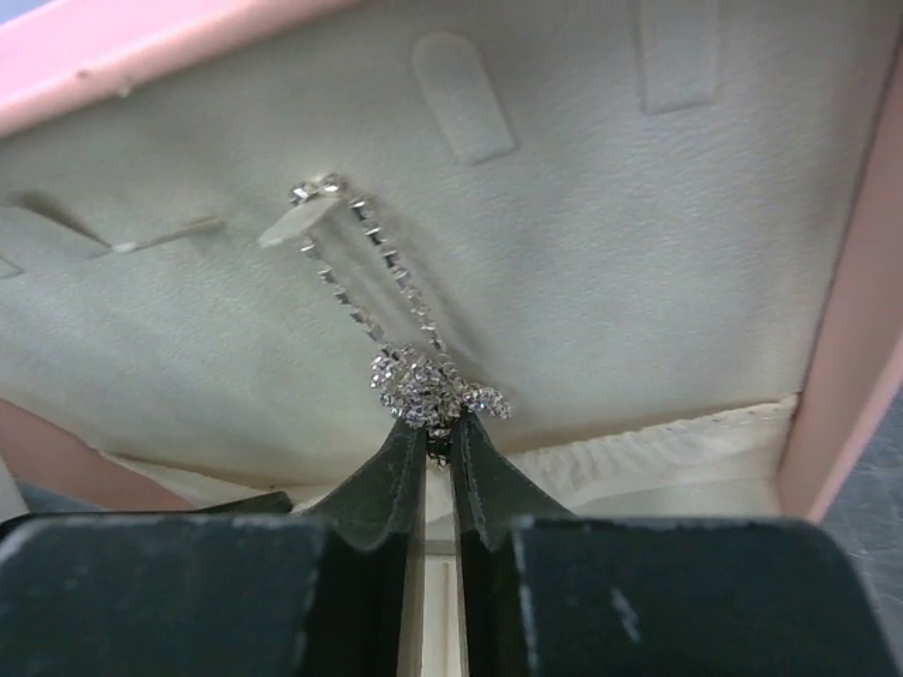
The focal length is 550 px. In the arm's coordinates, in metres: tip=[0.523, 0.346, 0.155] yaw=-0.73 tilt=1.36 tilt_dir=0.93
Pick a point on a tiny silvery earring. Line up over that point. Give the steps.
Tiny silvery earring: pixel (425, 391)
Going straight down, the gripper lands at: (441, 416)
Offset right in the picture: about 0.010 m, ignoring height (the point only appears left of the landing spot because of the viewpoint)
Offset up in the picture: about -0.006 m, ignoring height (the point only appears above the landing spot because of the viewpoint)
Picture right, in the arm's axes = (cos(yaw), sin(yaw)) = (cos(-0.73), sin(-0.73)) = (0.745, -0.667)
Picture up, in the arm's axes = (-sin(yaw), cos(yaw)) = (0.667, 0.745)
Move = offset right * picture right + offset up * picture up = 0.010 * (0.745, -0.667) + (-0.006) * (0.667, 0.745) = (0.003, -0.011) m
Goal = tip + move = (0.523, 0.346) + (0.003, -0.011) = (0.526, 0.335) m
Distance to move = sqrt(0.003^2 + (-0.011)^2) = 0.011 m
Lined up before moving (within 0.02 m)? 0.011 < 0.02, so yes
